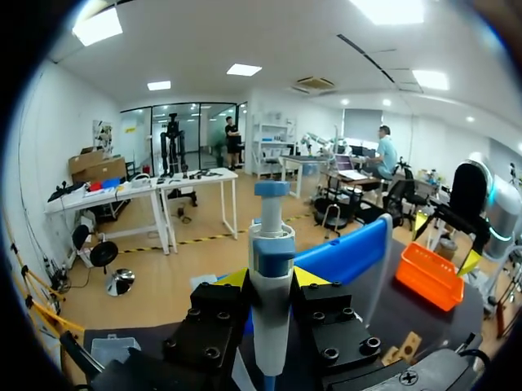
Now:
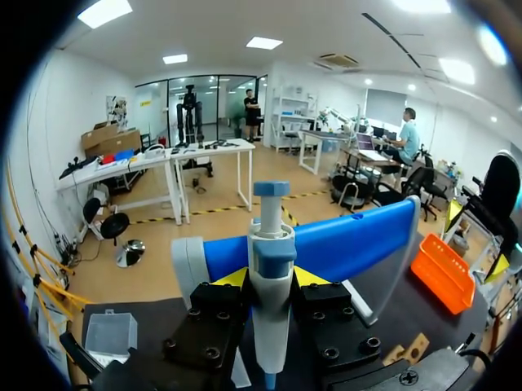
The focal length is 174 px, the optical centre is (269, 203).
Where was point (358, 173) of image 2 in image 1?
[339, 194]
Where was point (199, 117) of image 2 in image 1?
[182, 146]
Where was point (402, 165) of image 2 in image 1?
[382, 181]
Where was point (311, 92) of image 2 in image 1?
[290, 117]
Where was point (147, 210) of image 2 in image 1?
[134, 239]
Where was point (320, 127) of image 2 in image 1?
[299, 151]
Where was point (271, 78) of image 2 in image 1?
[250, 105]
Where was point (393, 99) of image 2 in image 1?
[369, 117]
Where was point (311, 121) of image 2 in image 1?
[291, 146]
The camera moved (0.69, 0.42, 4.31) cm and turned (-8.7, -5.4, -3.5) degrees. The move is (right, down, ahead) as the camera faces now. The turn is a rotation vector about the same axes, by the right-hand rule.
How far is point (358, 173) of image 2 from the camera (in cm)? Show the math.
In image 1: (339, 194)
Lens distortion: too large to triangulate
Depth by eye ≈ 245.3 cm
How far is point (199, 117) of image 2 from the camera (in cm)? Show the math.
In image 1: (182, 146)
Lens distortion: too large to triangulate
Depth by eye ≈ 243.4 cm
